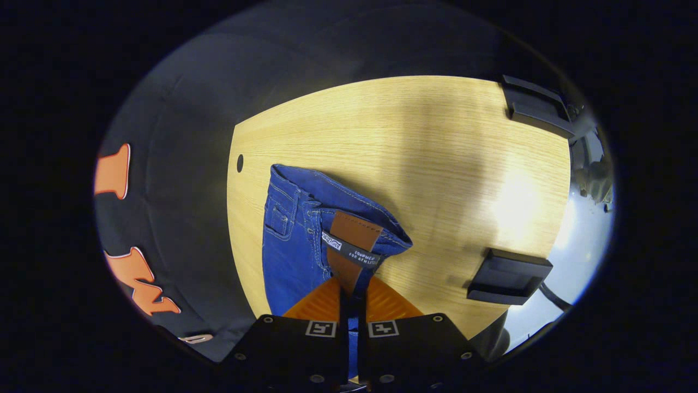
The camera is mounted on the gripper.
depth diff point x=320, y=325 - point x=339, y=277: -0.060 metres
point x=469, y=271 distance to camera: 0.136 metres
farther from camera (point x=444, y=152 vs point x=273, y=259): Point x=273, y=259
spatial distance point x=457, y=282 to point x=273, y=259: 0.322 metres
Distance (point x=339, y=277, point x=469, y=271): 0.135 metres
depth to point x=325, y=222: 0.200 metres
